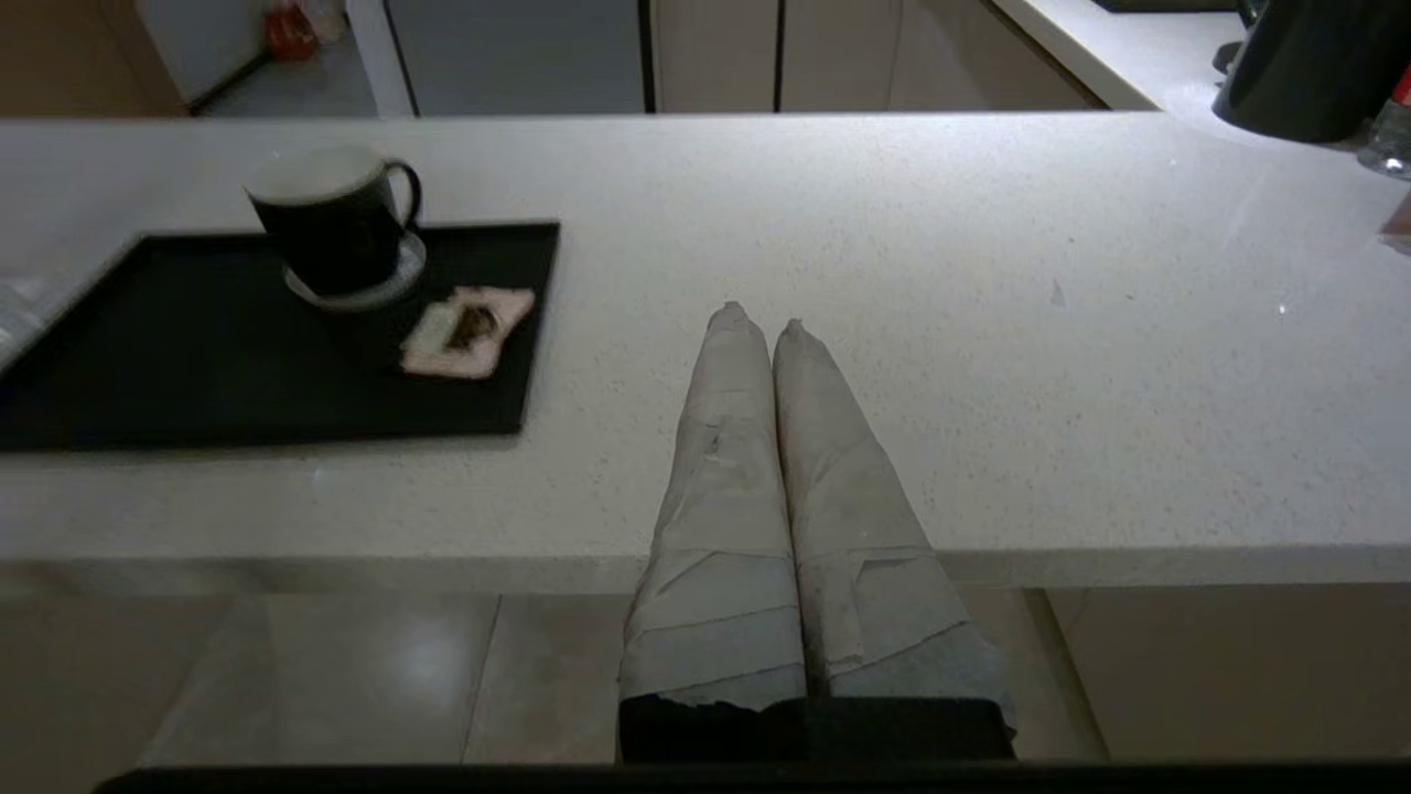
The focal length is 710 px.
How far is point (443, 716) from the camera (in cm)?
116.4
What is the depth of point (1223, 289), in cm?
54.7
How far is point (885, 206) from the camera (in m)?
0.638
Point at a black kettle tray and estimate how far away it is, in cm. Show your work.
Location: (189, 360)
Edges: (31, 346), (540, 328)
Apparent size = sqrt((540 - 31)**2 + (346 - 328)**2) = 509 px
Actual size ~ 35.6 cm
Depth = focal length * actual size / apparent size = 710 * 35.6 / 509 = 49.7 cm
